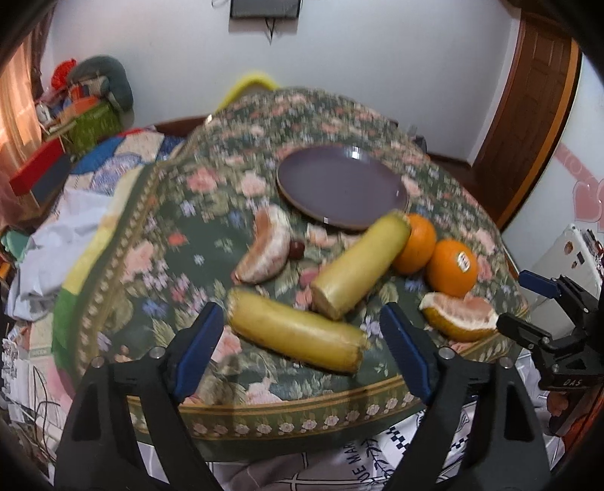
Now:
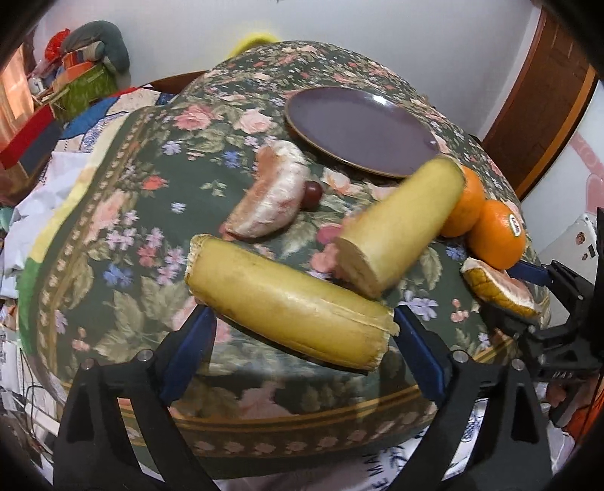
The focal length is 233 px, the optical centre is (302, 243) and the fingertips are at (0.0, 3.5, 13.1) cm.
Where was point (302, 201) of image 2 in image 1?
[288, 256]
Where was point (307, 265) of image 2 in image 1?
[292, 301]
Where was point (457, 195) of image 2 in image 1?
[399, 245]
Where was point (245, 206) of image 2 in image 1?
[249, 260]
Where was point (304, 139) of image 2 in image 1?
[291, 202]
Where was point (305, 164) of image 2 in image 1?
[291, 227]
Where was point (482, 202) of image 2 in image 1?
[434, 243]
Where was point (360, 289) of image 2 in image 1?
[329, 316]
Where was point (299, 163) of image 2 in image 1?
[286, 228]
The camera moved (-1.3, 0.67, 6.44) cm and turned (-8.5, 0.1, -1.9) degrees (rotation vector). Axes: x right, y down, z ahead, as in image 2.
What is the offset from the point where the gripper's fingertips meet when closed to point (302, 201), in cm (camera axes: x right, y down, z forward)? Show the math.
Same point in image 1: (288, 256)
Lens distortion: small
With the camera's turn undone = (288, 256) rotated by (8.5, -0.1, 1.9) degrees = (288, 221)
Shift in y = 221 − 201 = 20 px
Pixels from centre = 221 − 243 = -22 px
Depth = (focal length × move down − pixels from centre × move ahead) ÷ shift = (233 × 0.67 − (-22) × 6.44) ÷ 20 = (156.11 − (-141.68)) ÷ 20 = 297.79 ÷ 20 = 14.9 cm
Right of the camera = (x − centre x) × depth ÷ focal length = (302 − 302) × 14.9 ÷ 233 = 0.0 cm
Down from the camera = (y − centre y) × depth ÷ focal length = (201 − 243) × 14.9 ÷ 233 = -2.7 cm
Offset = (right, down, depth) − fingertips = (0.0, -2.7, 14.9) − (0.0, 3.5, 13.1) = (0.0, -6.2, 1.8) cm
Would the fingertips close on that exact spot? no
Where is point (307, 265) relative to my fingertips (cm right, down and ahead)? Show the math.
Same point in image 1: (292, 301)
Lens distortion: small
With the camera's turn undone = (292, 301) rotated by (8.5, -0.1, 1.9) degrees = (291, 265)
Shift in x = 291 − 307 = -16 px
Pixels from centre = 291 − 302 = -11 px
Depth = (focal length × move right − pixels from centre × move ahead) ÷ shift = (233 × (-1.3) − (-11) × 6.44) ÷ (-16) = (-302.9 − (-70.84)) ÷ (-16) = -232.06 ÷ (-16) = 14.5 cm
Right of the camera = (x − centre x) × depth ÷ focal length = (307 − 302) × 14.5 ÷ 233 = 0.3 cm
Down from the camera = (y − centre y) × depth ÷ focal length = (265 − 243) × 14.5 ÷ 233 = 1.4 cm
Offset = (right, down, depth) − fingertips = (0.3, 1.4, 14.5) − (0.0, 3.5, 13.1) = (0.3, -2.1, 1.4) cm
Would the fingertips close on that exact spot? no
